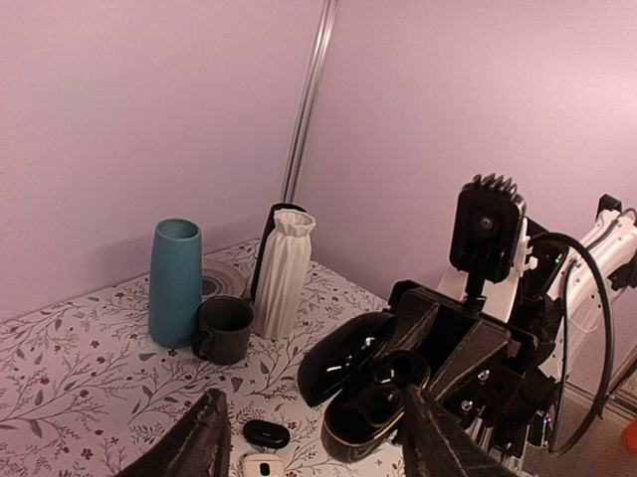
Q1. lateral offset of the case located at (376,409) from the gripper fingers? I need it in cm. Leave out the unit. Use signs: + is right.
A1. 2.1

Q2. how far is the teal vase located at (175,281) away from the gripper tips
I need it in cm. Leave out the unit.
A2. 43.6

Q3. How far forward is the case located at (376,409), measured from the fingertips along where the gripper points? I need it in cm. Leave out the unit.
A3. 0.7

